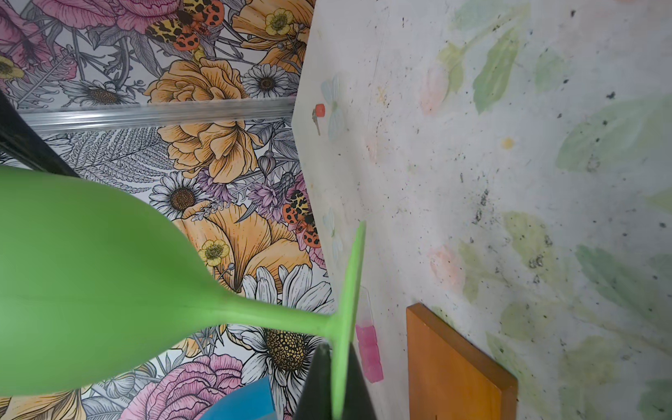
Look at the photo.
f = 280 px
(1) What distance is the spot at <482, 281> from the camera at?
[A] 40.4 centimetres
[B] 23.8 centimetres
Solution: [B] 23.8 centimetres
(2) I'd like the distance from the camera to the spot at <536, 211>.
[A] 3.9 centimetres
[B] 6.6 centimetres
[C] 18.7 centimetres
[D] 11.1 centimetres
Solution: [C] 18.7 centimetres
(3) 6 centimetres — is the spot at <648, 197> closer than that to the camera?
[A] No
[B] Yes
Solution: [A] No
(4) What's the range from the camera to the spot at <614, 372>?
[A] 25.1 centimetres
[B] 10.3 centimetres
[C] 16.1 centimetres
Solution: [C] 16.1 centimetres
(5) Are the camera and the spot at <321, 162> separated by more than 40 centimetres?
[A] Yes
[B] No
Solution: [A] Yes
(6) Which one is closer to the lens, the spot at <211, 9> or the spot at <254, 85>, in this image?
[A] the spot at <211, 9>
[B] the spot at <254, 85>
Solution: [A] the spot at <211, 9>
